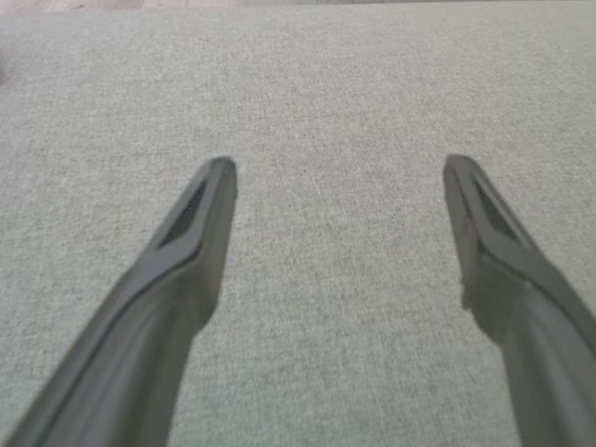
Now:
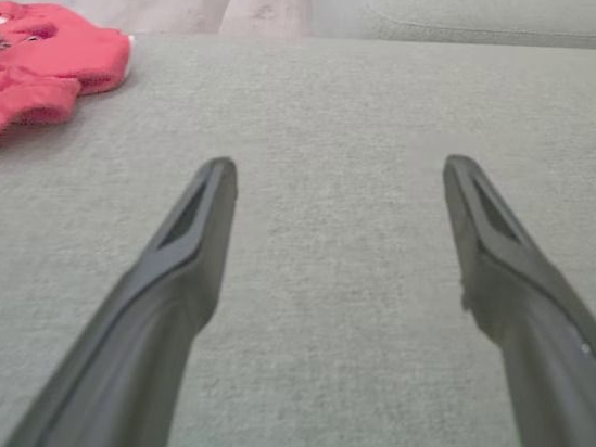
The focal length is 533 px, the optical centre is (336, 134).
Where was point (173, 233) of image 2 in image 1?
on the gripper
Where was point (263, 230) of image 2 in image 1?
hidden
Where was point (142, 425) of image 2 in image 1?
on the gripper
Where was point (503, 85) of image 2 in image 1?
[455, 52]
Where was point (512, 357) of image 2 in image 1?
on the gripper
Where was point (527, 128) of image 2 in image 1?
[487, 105]
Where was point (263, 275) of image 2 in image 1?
hidden
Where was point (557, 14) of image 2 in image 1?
out of view
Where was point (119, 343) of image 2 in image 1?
on the gripper
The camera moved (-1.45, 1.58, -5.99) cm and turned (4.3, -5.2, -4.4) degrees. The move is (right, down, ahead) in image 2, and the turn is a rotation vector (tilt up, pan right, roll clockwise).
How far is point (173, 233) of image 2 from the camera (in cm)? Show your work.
Match in image 1: it moves with the camera, so can't triangulate
Depth by eye: about 8.5 cm
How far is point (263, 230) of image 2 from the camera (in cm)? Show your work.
Match in image 1: hidden, so can't triangulate
Depth by eye: about 23.2 cm
